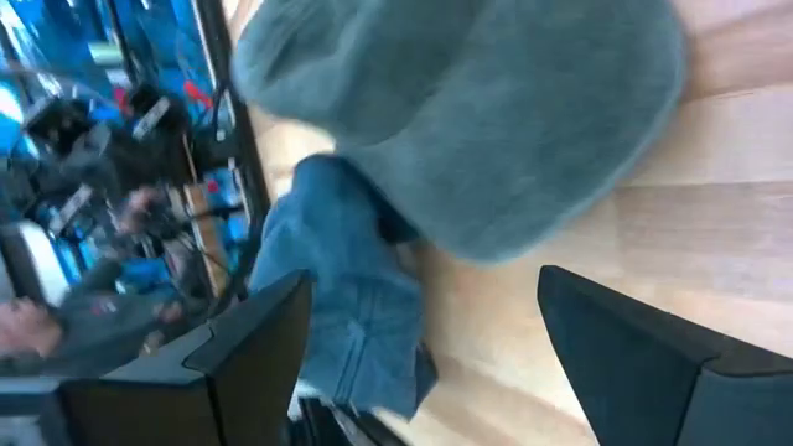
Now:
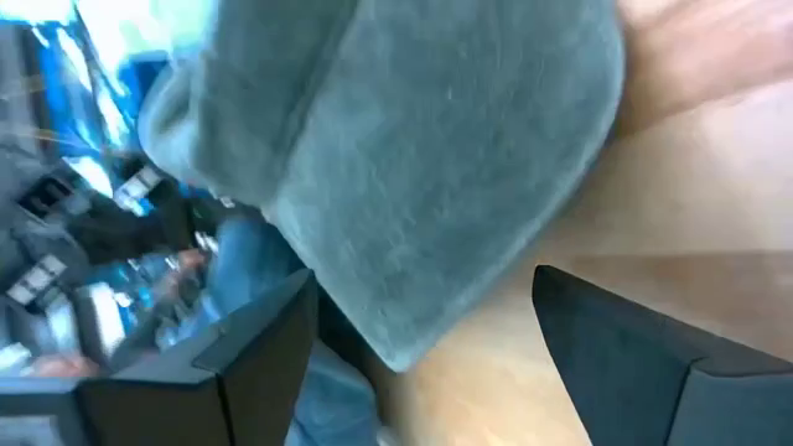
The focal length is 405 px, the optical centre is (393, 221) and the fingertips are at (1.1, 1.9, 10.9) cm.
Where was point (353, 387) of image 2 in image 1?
[409, 290]
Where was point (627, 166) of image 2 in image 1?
[688, 125]
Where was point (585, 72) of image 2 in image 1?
[661, 64]
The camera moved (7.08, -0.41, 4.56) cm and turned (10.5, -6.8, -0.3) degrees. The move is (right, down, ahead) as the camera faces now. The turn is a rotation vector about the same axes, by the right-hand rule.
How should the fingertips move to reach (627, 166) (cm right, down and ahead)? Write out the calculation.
In image 1: (688, 125)
Lens distortion: small
Without the rotation = (688, 125) rotated by (-10.5, 6.8, 0.3) degrees = (759, 197)
Shift in x = 759 - 627 = 132 px
Pixels from centre = 759 - 393 = 366 px
Depth = (focal length · move right - pixels from centre · move ahead) / shift = (405 · 7.08 - 366 · 4.56) / 132 = (2867.4 - 1668.96) / 132 = 1198.44 / 132 = 9.1 cm
Right of the camera = (x - centre x) · depth / focal length = (627 - 393) · 9.1 / 405 = 5.3 cm
Down from the camera = (y - centre y) · depth / focal length = (166 - 221) · 9.1 / 405 = -1.2 cm
Offset = (right, down, depth) - fingertips = (5.3, -1.2, 9.1) - (1.1, 1.9, 10.9) = (4.2, -3.1, -1.8) cm
If I closed now, would that point be between the fingertips? no
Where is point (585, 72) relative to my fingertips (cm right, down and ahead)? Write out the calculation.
In image 1: (661, 64)
Lens distortion: small
Without the rotation = (661, 64) rotated by (-10.5, 6.8, 0.3) degrees = (719, 136)
Shift in x = 719 - 585 = 134 px
Pixels from centre = 719 - 393 = 326 px
Depth = (focal length · move right - pixels from centre · move ahead) / shift = (405 · 7.08 - 326 · 4.56) / 134 = (2867.4 - 1486.56) / 134 = 1380.84 / 134 = 10.3 cm
Right of the camera = (x - centre x) · depth / focal length = (585 - 393) · 10.3 / 405 = 4.9 cm
Down from the camera = (y - centre y) · depth / focal length = (72 - 221) · 10.3 / 405 = -3.8 cm
Offset = (right, down, depth) - fingertips = (4.9, -3.8, 10.3) - (1.1, 1.9, 10.9) = (3.8, -5.7, -0.6) cm
If I closed now, would that point be between the fingertips? no
